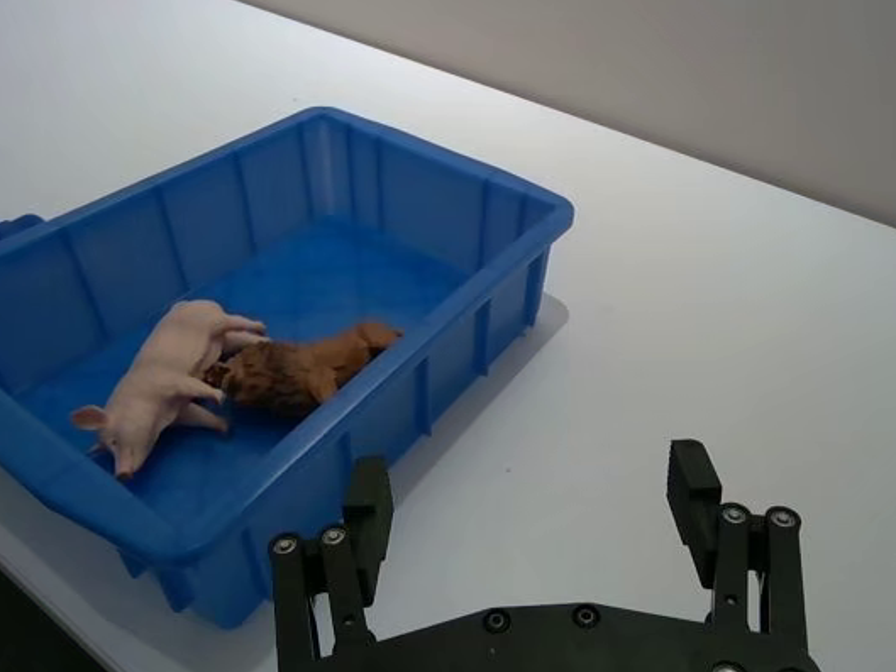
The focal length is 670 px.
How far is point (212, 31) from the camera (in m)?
0.646
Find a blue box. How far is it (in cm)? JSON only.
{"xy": [327, 220], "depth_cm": 42.5}
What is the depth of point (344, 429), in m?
0.232
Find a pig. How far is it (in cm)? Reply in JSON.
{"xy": [153, 396], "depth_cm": 27.4}
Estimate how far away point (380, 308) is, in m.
0.372
